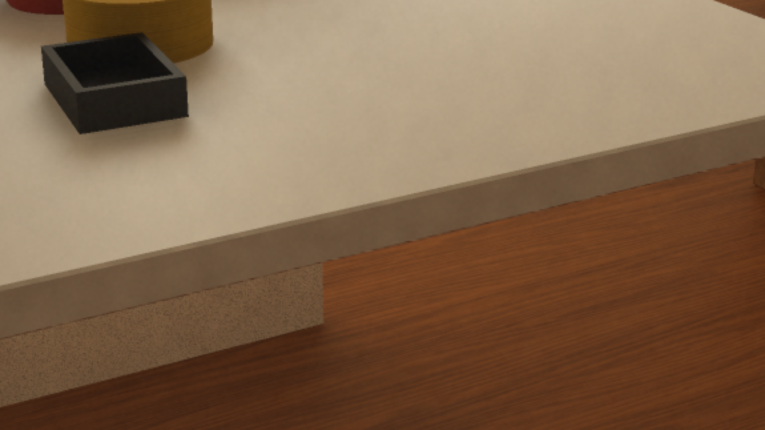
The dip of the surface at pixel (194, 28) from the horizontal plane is 90°.
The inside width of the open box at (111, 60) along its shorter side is 5.9 centimeters.
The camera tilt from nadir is 65°.
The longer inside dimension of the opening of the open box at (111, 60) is 9.0 centimeters.
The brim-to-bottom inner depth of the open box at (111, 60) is 2.2 centimeters.
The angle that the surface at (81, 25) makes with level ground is 90°.
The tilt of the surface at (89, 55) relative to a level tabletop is 90°.
